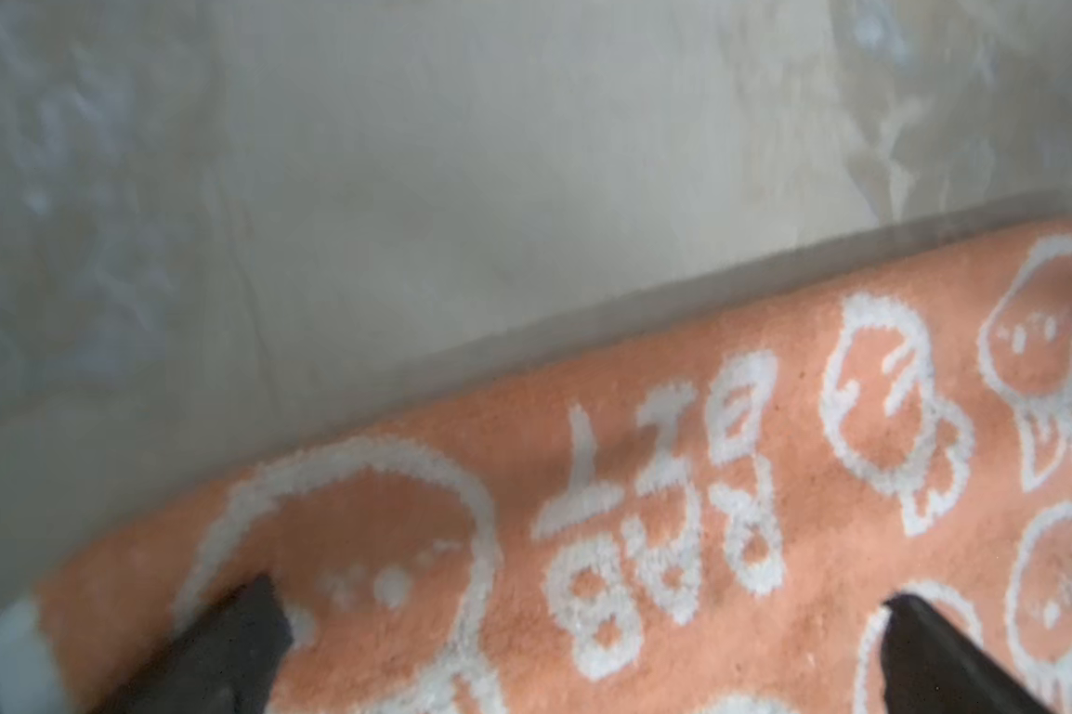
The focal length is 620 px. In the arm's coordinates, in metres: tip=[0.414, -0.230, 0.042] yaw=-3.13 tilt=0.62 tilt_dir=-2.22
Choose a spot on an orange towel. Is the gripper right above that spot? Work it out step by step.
Orange towel: pixel (583, 569)
Going straight down, the gripper lands at: (524, 574)
Error right in the picture ≈ 0.012 m
Error up in the picture ≈ -0.002 m
Picture right, in the arm's axes = (cos(yaw), sin(yaw)) = (cos(-3.13), sin(-3.13)) = (-1.000, -0.012)
Picture up, in the arm's axes = (-sin(yaw), cos(yaw)) = (0.012, -1.000)
Move = error right × picture right + error up × picture up = 0.012 × (-1.000, -0.012) + (-0.002) × (0.012, -1.000) = (-0.012, 0.002) m
Target = tip + move = (0.414, -0.230) + (-0.012, 0.002) = (0.402, -0.228) m
Distance to move = √((-0.012)² + 0.002²) = 0.012 m
Lined up (within 0.02 m)? 0.012 < 0.02, so yes
